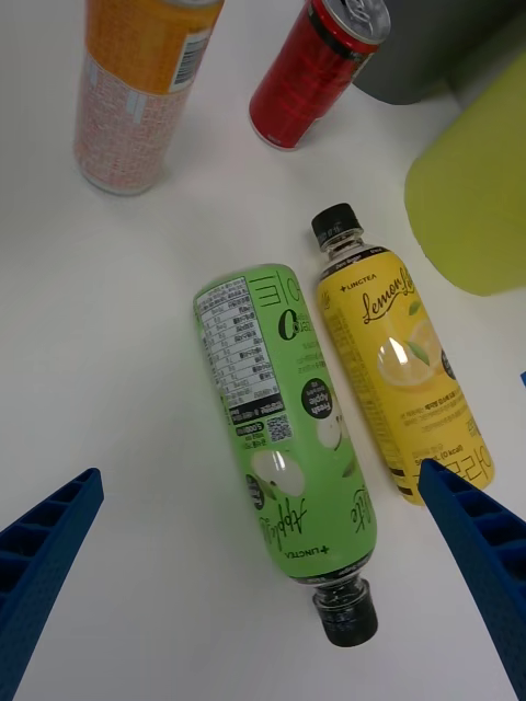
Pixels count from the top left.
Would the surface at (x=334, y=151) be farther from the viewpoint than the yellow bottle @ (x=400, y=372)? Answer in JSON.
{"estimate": true}
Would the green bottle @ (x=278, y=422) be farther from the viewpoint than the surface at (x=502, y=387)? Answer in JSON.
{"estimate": false}
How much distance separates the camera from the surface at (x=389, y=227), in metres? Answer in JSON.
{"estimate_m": 0.373}
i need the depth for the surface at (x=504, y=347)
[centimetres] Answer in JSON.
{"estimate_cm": 40.5}
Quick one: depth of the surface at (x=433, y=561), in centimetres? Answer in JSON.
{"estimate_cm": 31.0}
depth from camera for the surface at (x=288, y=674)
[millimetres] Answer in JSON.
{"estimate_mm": 246}
